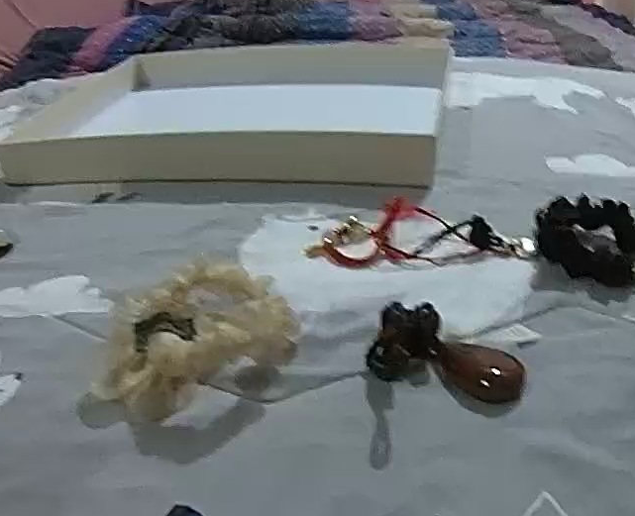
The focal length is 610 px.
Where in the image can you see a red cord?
(398, 238)

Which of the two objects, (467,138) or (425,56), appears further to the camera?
(425,56)

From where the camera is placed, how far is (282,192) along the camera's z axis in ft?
1.225

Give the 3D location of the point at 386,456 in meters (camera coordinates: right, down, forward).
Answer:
(0.022, 0.066, 0.196)

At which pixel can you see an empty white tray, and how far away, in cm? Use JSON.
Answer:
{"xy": [220, 154], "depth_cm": 38.3}

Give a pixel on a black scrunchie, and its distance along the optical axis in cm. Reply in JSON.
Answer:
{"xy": [591, 243], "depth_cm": 28.3}

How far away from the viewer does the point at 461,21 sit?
1.947 metres

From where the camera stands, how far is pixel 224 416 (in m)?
0.218

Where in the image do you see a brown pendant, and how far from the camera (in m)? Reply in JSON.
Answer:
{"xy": [458, 361], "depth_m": 0.224}

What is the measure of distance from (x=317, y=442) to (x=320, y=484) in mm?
19

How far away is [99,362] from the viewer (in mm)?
251

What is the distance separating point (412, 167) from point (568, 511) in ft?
0.775

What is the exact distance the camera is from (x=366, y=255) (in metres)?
0.306

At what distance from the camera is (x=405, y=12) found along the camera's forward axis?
6.903 ft

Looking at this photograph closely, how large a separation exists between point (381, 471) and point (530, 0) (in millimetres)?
2828

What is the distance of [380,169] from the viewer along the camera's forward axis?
0.365m

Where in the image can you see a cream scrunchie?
(190, 342)

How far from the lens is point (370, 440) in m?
0.202

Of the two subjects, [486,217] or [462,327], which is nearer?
[462,327]

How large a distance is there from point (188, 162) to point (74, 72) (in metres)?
1.591

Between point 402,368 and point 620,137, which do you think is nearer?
point 402,368

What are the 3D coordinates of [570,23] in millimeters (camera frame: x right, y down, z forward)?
(887, -902, 2019)
